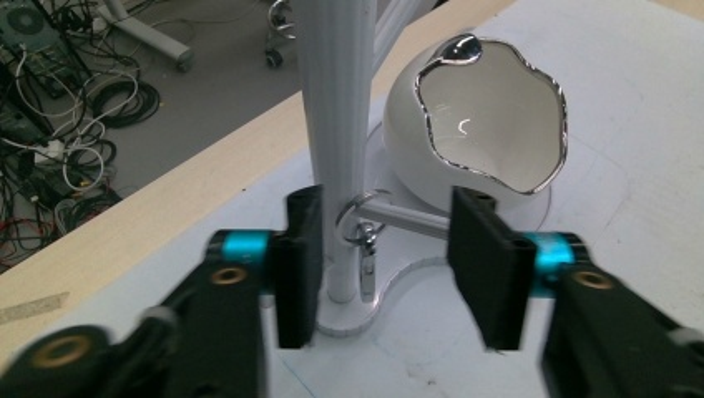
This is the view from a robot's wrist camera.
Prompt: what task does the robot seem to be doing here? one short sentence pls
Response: It seems to be handling a small bar or ring hooked at the white upright post.

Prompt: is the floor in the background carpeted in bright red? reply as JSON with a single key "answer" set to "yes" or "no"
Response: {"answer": "no"}

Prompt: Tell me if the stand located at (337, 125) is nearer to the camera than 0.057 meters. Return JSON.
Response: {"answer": false}

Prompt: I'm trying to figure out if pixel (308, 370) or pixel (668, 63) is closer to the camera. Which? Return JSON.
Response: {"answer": "pixel (308, 370)"}

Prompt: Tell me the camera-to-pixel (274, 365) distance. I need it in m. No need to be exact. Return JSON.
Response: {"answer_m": 0.24}

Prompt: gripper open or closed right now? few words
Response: Open, jaws apart

